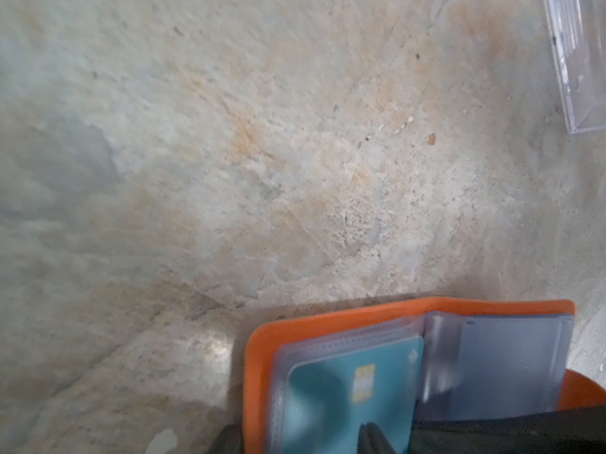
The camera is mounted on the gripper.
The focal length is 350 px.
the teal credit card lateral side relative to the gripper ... right
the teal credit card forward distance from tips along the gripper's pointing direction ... 1.4 cm
